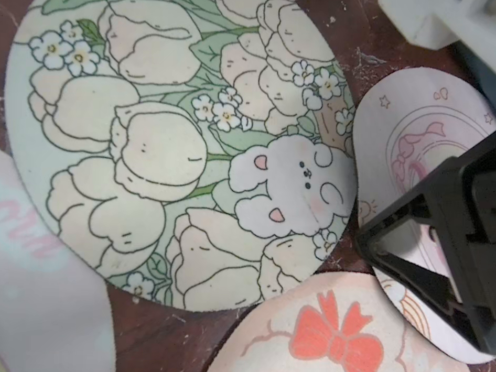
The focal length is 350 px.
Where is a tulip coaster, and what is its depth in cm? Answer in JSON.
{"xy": [179, 98], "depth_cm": 17.4}
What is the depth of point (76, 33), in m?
0.16
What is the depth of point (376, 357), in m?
0.19
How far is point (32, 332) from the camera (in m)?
0.14
